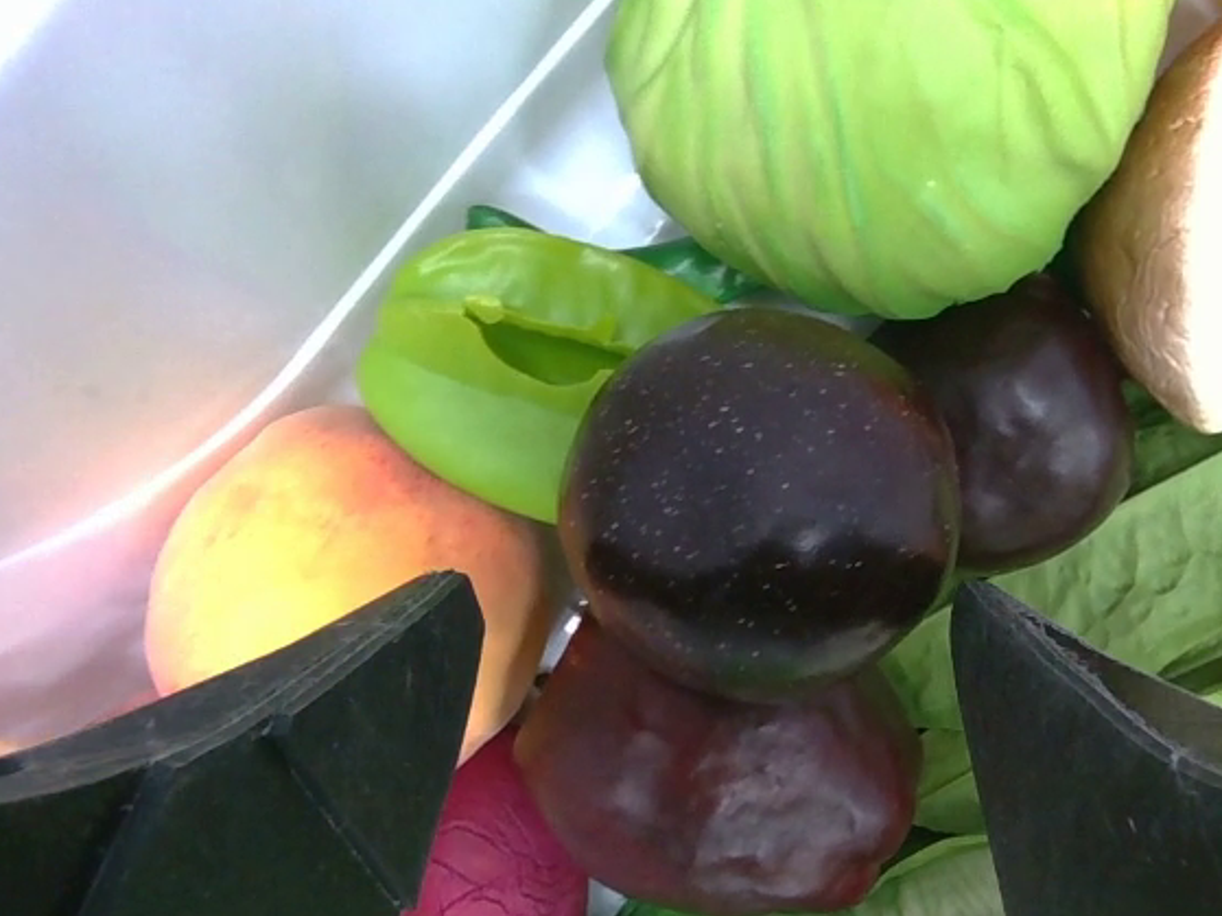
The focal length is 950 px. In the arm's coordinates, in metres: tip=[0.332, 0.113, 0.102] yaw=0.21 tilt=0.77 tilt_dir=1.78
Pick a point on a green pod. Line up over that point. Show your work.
Green pod: at (519, 309)
Where the gripper would land: (710, 594)
Offset right in the image ≈ -0.038 m
Offset up in the image ≈ 0.047 m
Image right, in the arm's axes = (cos(yaw), sin(yaw)) = (cos(0.21), sin(0.21)) = (0.978, 0.208)
Image up, in the arm's axes = (-sin(yaw), cos(yaw)) = (-0.208, 0.978)
Move = offset right × image right + offset up × image up = -0.038 × (0.978, 0.208) + 0.047 × (-0.208, 0.978) = (-0.047, 0.038) m
Goal = tip + move = (0.332, 0.113) + (-0.047, 0.038) = (0.285, 0.151) m
Length of the move = √((-0.047)² + 0.038²) = 0.060 m
Already lined up (within 0.02 m)? 0.060 ≥ 0.02, so no
